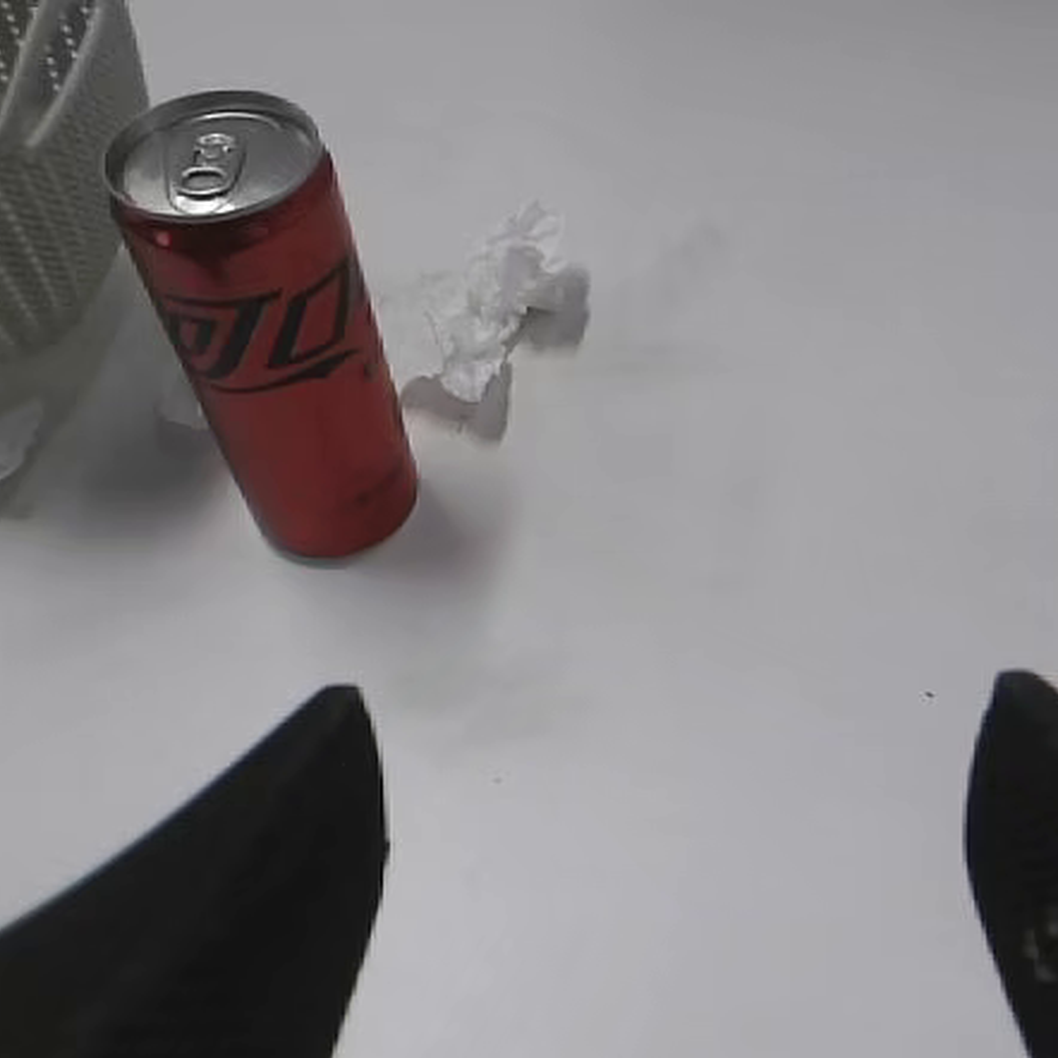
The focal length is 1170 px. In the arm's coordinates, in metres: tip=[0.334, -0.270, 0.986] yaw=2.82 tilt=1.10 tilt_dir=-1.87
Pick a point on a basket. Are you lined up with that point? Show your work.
Basket: pixel (8, 168)
Where the gripper would land, going straight down: below the image
Error right in the image ≈ -0.197 m
Error up in the image ≈ 0.250 m
Image right, in the arm's axes = (cos(yaw), sin(yaw)) = (cos(2.82), sin(2.82)) = (-0.949, 0.316)
Image up, in the arm's axes = (-sin(yaw), cos(yaw)) = (-0.316, -0.949)
Move = error right · image right + error up · image up = -0.197 · (-0.949, 0.316) + 0.250 · (-0.316, -0.949) = (0.108, -0.300) m
Target = tip + move = (0.334, -0.270) + (0.108, -0.300) = (0.442, -0.570) m
Distance to move = √(0.108² + (-0.300)²) = 0.319 m
Lined up (within 0.02 m)? 0.319 ≥ 0.02, so no
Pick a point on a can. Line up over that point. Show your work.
Can: pixel (288, 341)
Where the gripper would land, going straight down: below the image
Error right in the image ≈ -0.104 m
Error up in the image ≈ 0.180 m
Image right, in the arm's axes = (cos(yaw), sin(yaw)) = (cos(2.82), sin(2.82)) = (-0.949, 0.316)
Image up, in the arm's axes = (-sin(yaw), cos(yaw)) = (-0.316, -0.949)
Move = error right · image right + error up · image up = -0.104 · (-0.949, 0.316) + 0.180 · (-0.316, -0.949) = (0.042, -0.204) m
Target = tip + move = (0.334, -0.270) + (0.042, -0.204) = (0.376, -0.474) m
Distance to move = √(0.042² + (-0.204)²) = 0.208 m
Lined up already (within 0.02 m)? 0.208 ≥ 0.02, so no
